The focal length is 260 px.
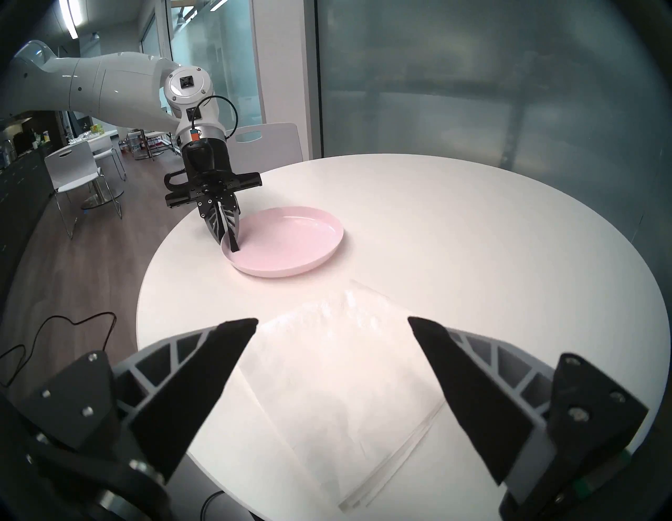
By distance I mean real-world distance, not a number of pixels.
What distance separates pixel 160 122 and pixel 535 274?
59.3 cm

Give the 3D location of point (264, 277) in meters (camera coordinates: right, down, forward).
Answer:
(-0.091, 0.030, 0.337)

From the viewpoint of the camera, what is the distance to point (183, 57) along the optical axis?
8.725 ft

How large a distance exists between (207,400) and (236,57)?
8.051 feet

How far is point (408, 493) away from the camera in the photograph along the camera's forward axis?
0.14m

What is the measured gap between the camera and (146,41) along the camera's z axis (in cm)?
365.8

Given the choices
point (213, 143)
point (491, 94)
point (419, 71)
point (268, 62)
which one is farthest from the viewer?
point (268, 62)

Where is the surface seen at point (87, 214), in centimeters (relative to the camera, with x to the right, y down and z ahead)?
(-287.4, -45.7, 251.9)

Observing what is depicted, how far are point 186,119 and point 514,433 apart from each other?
0.47 metres

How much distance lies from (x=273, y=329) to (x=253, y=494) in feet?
0.48

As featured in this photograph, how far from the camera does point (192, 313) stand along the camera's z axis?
28.9 cm

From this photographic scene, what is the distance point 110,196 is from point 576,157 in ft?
13.79

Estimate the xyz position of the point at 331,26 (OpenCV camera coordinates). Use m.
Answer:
(-0.006, -1.018, 1.005)

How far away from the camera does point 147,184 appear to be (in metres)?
3.18

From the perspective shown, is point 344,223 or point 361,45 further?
point 361,45

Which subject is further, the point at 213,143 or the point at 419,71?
the point at 419,71

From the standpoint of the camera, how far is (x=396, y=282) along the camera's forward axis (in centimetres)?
32.2

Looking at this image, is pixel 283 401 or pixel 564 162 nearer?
pixel 283 401

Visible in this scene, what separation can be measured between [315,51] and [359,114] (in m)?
0.38

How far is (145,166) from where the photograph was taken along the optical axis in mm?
3995

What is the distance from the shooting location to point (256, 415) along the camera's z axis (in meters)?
0.20

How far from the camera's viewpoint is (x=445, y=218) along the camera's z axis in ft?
1.49

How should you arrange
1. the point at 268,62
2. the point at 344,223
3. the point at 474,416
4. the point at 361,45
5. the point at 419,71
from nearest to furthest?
1. the point at 474,416
2. the point at 344,223
3. the point at 419,71
4. the point at 361,45
5. the point at 268,62
